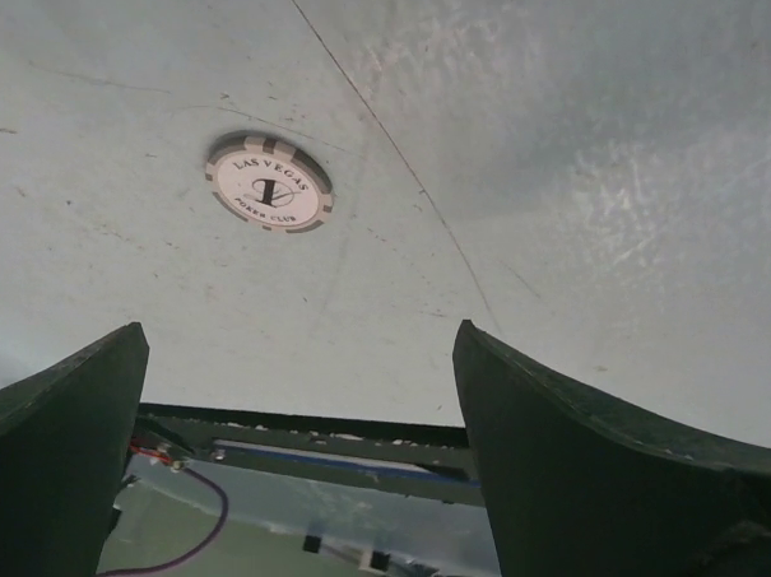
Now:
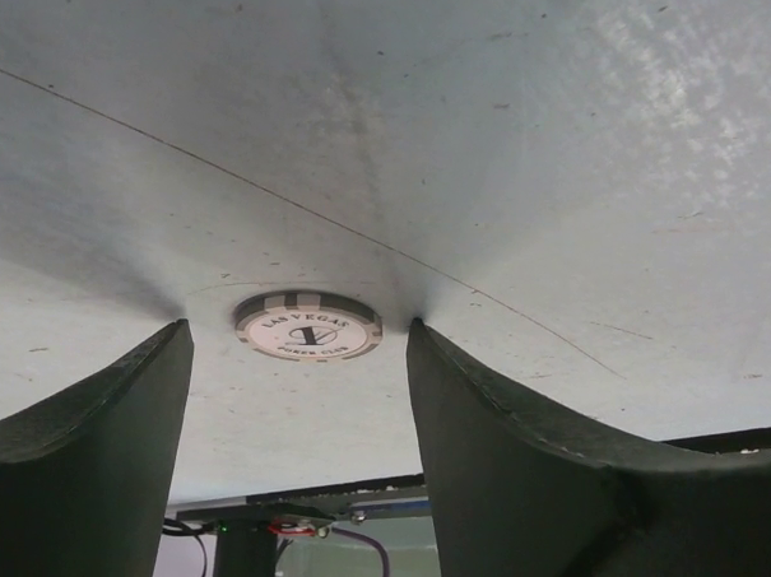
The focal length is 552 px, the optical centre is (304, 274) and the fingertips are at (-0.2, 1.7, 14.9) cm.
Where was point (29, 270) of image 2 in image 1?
[48, 25]
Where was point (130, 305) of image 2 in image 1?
[122, 102]
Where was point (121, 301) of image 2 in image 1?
[116, 95]
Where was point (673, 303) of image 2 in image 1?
[568, 262]
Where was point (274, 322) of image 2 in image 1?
[245, 164]
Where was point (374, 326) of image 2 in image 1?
[327, 199]
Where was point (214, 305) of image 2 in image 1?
[199, 129]
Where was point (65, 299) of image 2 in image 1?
[64, 74]
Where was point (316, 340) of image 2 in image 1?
[272, 200]
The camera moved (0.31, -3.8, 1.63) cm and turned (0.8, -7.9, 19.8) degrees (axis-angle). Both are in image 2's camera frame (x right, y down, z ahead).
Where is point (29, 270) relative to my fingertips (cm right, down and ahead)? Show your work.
In image 1: (48, 25)
Lens distortion: small
With the camera's turn undone = (48, 25) rotated by (-0.8, 7.9, -19.8) degrees = (73, 131)
Shift in y = 131 - 270 = -139 px
Pixels from centre = 131 - 274 = -143 px
Depth = (focal length * move down - pixels from centre * move ahead) / shift = (552 * (-3.8) - (-143) * 1.63) / (-139) = (-2097.6 - (-233.09)) / (-139) = -1864.51 / (-139) = 13.4 cm
Right of the camera = (x - centre x) * depth / focal length = (29 - 304) * 13.4 / 552 = -6.7 cm
Down from the camera = (y - centre y) * depth / focal length = (270 - 274) * 13.4 / 552 = -0.1 cm
From the fingertips = (right, down, depth) - fingertips = (-6.7, -0.1, 13.4) - (-0.2, 1.7, 14.9) = (-6.5, -1.8, -1.5) cm
Between the fingers? no
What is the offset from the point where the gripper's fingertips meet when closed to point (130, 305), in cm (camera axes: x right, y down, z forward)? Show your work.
In image 1: (122, 102)
Lens distortion: small
With the camera's turn undone = (122, 102) rotated by (-0.8, 7.9, -19.8) degrees = (159, 173)
Shift in y = 173 - 305 = -132 px
Pixels from centre = 173 - 274 = -101 px
Depth = (focal length * move down - pixels from centre * move ahead) / shift = (552 * (-3.8) - (-101) * 1.63) / (-132) = (-2097.6 - (-164.63)) / (-132) = -1932.97 / (-132) = 14.6 cm
Right of the camera = (x - centre x) * depth / focal length = (130 - 304) * 14.6 / 552 = -4.6 cm
Down from the camera = (y - centre y) * depth / focal length = (305 - 274) * 14.6 / 552 = 0.8 cm
From the fingertips = (right, down, depth) - fingertips = (-4.6, 0.8, 14.6) - (-0.2, 1.7, 14.9) = (-4.4, -0.9, -0.3) cm
Between the fingers? maybe
